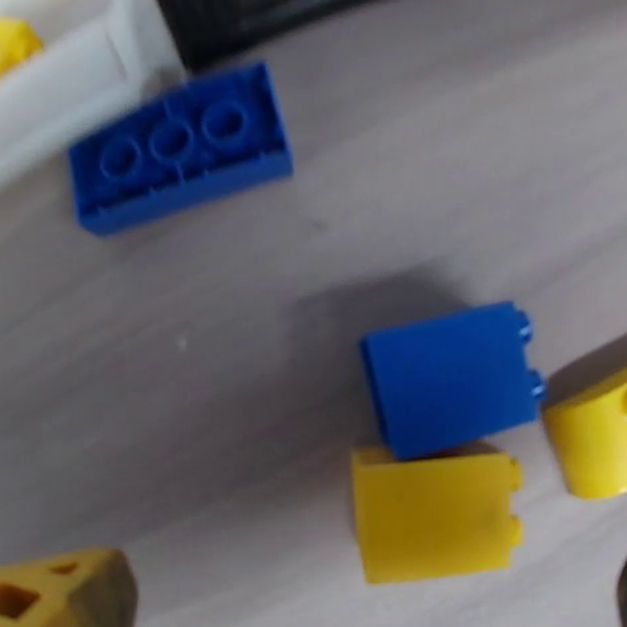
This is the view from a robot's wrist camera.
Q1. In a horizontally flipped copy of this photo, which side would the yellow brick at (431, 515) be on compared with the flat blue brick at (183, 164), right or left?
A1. left

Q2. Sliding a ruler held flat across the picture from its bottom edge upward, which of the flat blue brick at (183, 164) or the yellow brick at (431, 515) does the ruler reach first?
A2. the yellow brick

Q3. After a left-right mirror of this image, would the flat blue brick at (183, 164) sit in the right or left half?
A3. right

